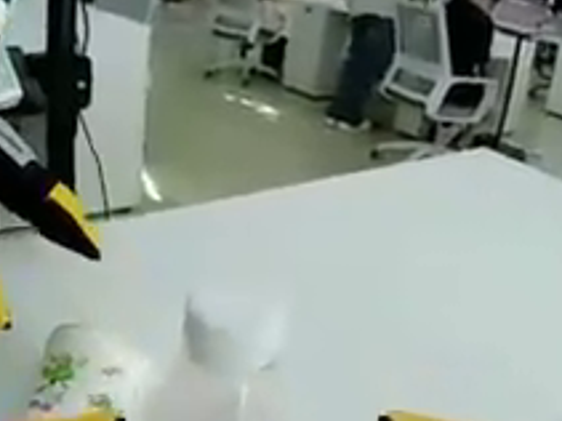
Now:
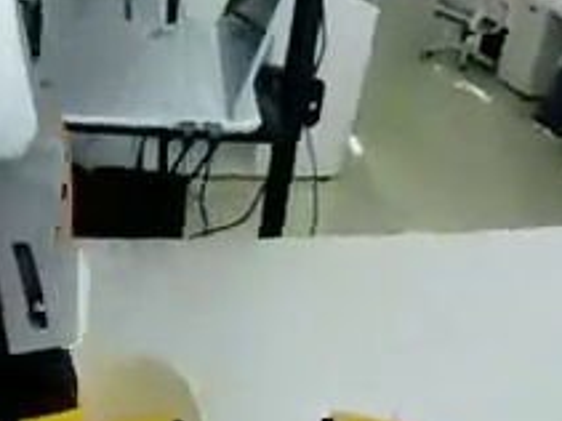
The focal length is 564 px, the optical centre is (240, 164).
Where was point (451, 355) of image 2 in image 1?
[286, 299]
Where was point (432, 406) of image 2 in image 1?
[280, 352]
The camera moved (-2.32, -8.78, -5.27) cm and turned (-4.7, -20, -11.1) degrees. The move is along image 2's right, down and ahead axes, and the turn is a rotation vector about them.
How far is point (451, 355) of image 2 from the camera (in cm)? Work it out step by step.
Same point in image 1: (286, 299)
Lens distortion: too large to triangulate
Depth ~ 51.0 cm
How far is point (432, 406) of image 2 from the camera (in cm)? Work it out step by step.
Same point in image 1: (280, 352)
Lens distortion: too large to triangulate
Depth ~ 45.1 cm
